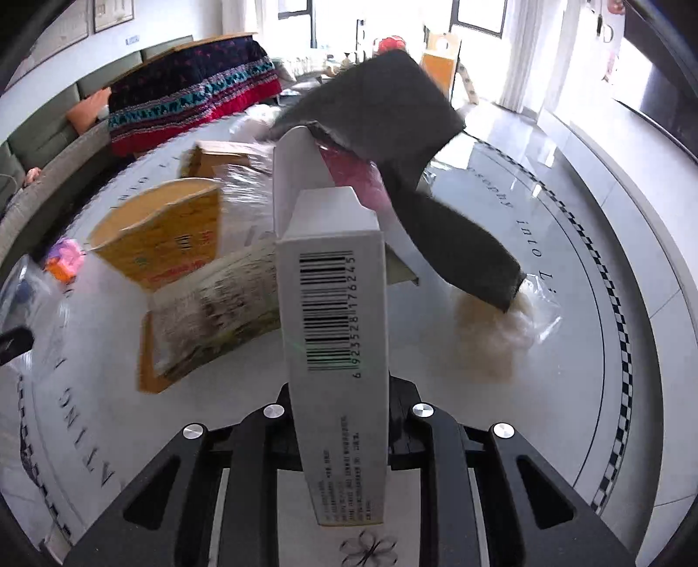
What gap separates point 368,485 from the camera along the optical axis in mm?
64

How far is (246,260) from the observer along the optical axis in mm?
133

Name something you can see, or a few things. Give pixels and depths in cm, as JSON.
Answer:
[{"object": "grey cloth", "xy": [453, 244], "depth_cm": 11.9}]

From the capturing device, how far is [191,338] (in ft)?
0.395

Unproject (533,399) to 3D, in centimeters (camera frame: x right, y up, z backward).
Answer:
(12.6, -7.2, -14.2)

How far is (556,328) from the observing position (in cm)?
17.4

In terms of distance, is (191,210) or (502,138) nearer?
(191,210)

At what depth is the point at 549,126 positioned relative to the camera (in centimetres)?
132.5

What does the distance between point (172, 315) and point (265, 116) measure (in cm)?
31.0

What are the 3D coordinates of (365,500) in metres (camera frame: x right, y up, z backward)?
(0.005, -0.063, -0.065)

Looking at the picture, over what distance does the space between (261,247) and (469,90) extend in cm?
324.2

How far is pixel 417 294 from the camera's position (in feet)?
0.616

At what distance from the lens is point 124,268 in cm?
13.8

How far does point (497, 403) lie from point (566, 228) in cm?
26.7

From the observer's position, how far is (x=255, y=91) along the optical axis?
4.399ft

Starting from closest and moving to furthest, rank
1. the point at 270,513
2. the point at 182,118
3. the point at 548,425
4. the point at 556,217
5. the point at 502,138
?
the point at 270,513 < the point at 548,425 < the point at 556,217 < the point at 182,118 < the point at 502,138

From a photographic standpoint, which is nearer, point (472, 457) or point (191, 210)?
point (472, 457)

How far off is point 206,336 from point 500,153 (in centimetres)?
47.5
